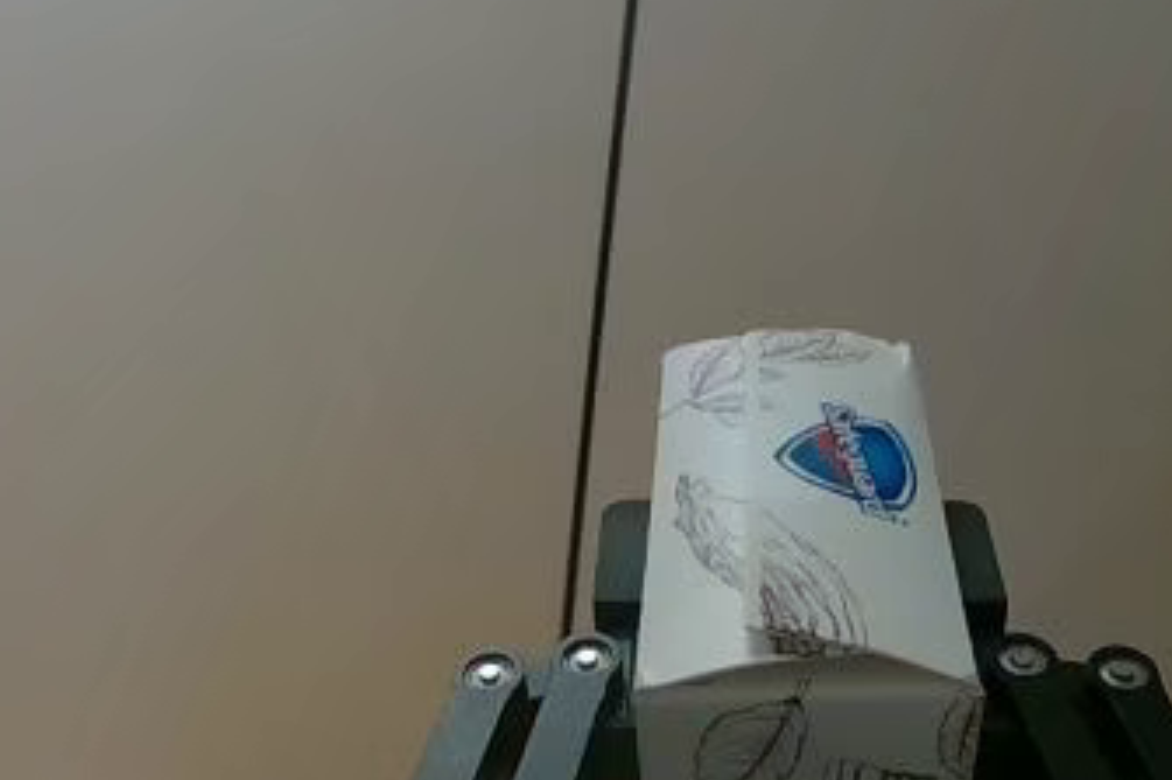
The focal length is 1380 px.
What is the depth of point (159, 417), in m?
0.456
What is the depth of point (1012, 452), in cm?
50.8
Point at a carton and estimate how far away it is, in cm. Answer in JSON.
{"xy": [802, 645], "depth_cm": 14.0}
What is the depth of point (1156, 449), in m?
0.518
